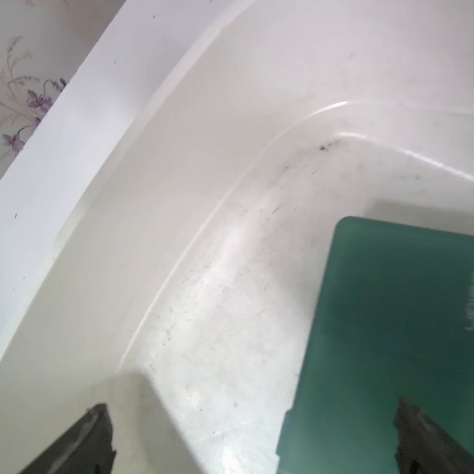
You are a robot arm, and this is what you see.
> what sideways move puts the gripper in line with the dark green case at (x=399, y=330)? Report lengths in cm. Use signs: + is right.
5.8
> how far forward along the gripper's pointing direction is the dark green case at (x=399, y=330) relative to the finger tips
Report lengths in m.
0.036
